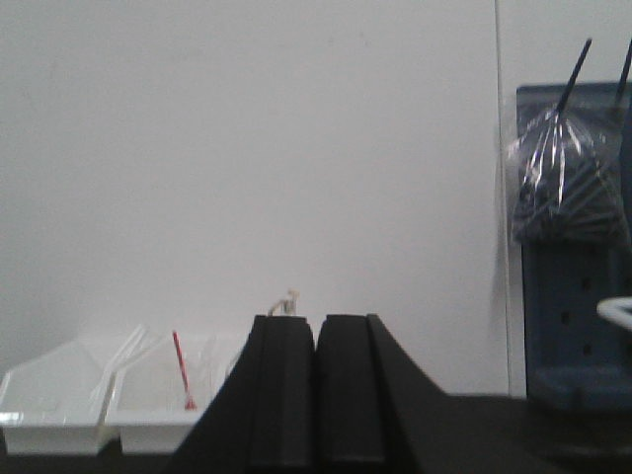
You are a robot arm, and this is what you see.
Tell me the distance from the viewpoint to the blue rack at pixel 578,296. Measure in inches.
33.2 inches
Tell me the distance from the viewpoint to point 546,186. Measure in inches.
31.9 inches
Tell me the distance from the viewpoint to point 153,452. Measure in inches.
27.3 inches
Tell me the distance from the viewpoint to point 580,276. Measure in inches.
33.1 inches
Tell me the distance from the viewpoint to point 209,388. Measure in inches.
33.3 inches
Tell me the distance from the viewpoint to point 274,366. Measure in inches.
3.6 inches
